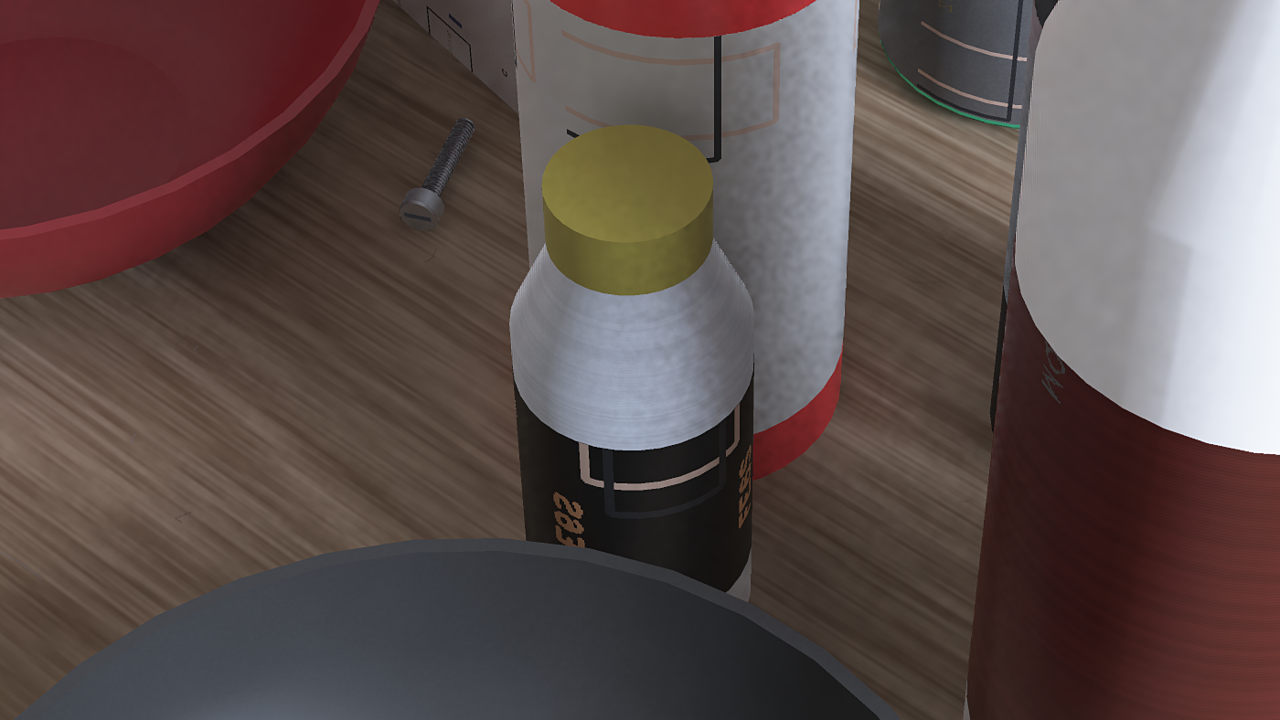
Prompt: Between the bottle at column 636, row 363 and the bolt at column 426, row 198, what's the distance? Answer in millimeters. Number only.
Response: 154

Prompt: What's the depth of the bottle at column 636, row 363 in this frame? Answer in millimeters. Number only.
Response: 495

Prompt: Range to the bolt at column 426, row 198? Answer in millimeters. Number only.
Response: 636

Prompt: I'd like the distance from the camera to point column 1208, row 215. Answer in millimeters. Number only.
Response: 368

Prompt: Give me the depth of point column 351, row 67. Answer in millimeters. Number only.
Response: 607

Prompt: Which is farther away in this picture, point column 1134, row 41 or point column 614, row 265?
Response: point column 614, row 265

